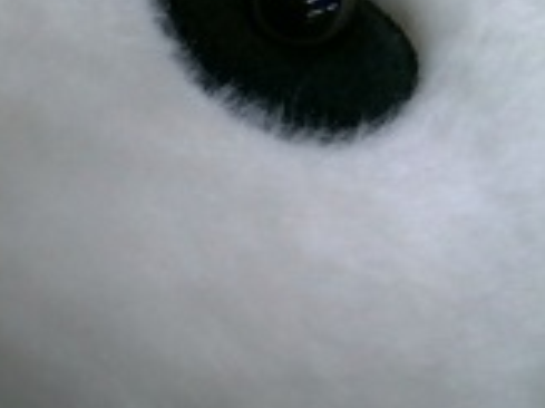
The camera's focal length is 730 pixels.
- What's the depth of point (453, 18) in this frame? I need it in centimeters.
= 7.9
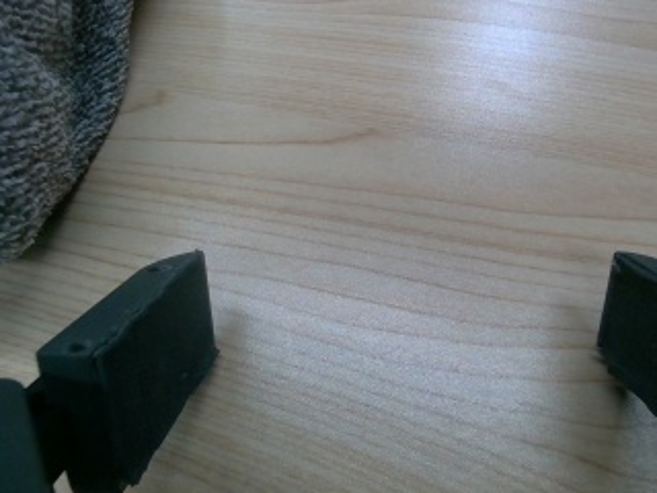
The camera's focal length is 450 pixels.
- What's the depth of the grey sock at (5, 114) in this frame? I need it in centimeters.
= 9.5
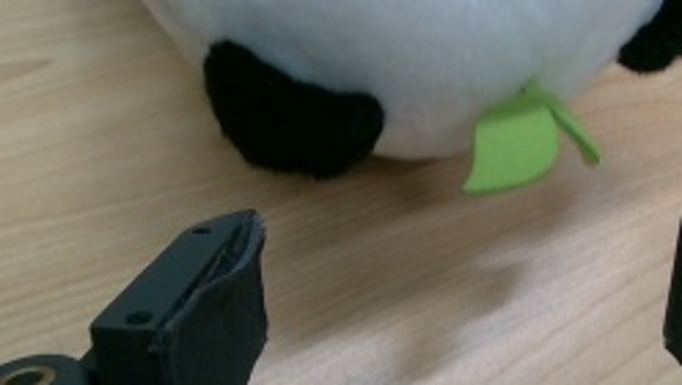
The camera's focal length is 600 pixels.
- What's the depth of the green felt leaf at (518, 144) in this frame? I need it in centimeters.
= 13.1
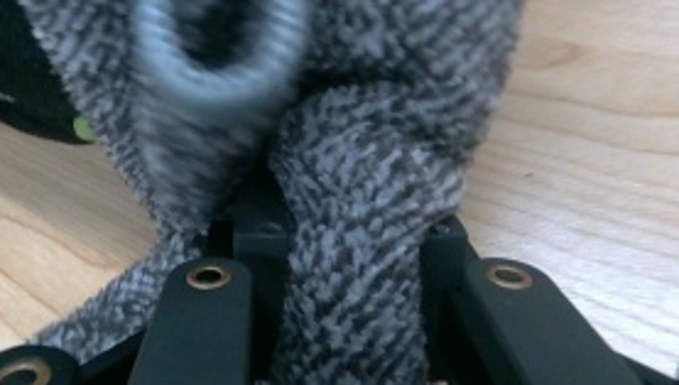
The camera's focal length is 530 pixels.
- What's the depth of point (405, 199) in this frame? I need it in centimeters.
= 7.6
